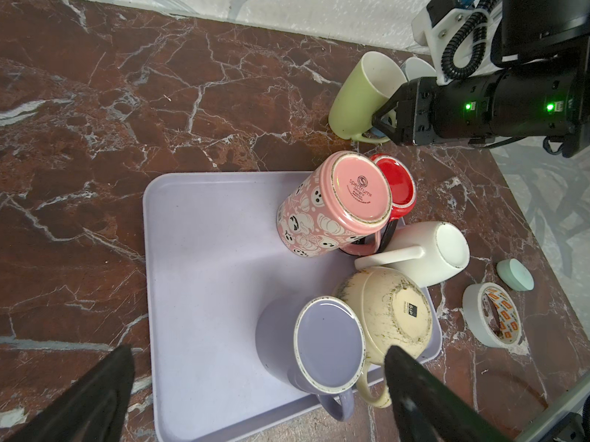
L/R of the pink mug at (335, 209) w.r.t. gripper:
Right.
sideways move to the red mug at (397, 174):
7.0 inches right.
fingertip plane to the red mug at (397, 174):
9.8 inches.
